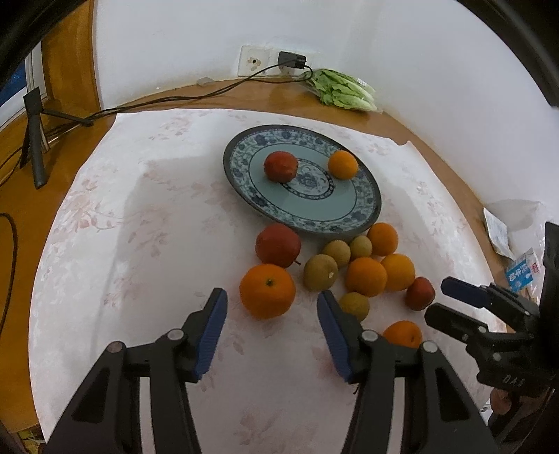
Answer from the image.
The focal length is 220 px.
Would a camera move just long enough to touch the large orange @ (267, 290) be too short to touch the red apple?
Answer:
yes
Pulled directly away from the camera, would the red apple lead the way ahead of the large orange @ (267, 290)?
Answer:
yes
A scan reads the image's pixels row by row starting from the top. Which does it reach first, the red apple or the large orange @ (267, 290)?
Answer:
the red apple
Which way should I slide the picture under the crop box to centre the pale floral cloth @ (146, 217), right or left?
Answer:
right
